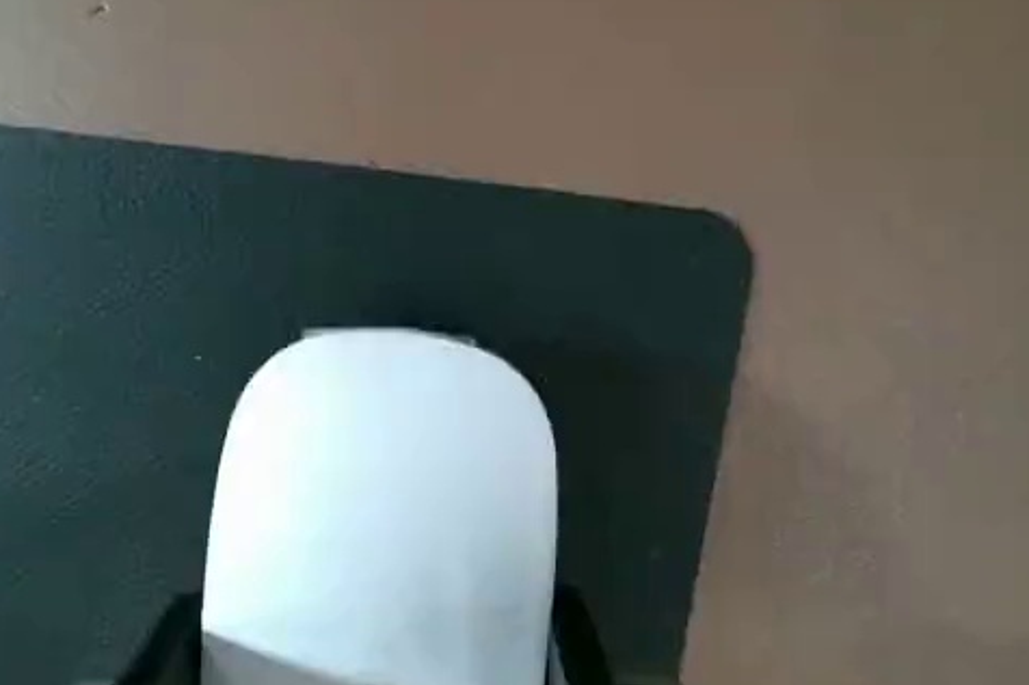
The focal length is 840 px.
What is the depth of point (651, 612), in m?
0.168
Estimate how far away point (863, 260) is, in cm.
15.8
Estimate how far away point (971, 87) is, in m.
0.153
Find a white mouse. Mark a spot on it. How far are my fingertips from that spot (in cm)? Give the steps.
Where the fingertips would meet: pixel (382, 619), depth ≈ 15.6 cm
White mouse: pixel (375, 619), depth ≈ 13.3 cm
Ahead = object depth − fingertip depth = 13.3 − 15.6 = -2.3 cm
Right of the fingertips ≈ 0.0 cm
Down from the fingertips ≈ -0.8 cm
Total distance = √(ahead² + right² + down²) = √((-2.3)² + 0.0² + (-0.8)²) = 2.4 cm
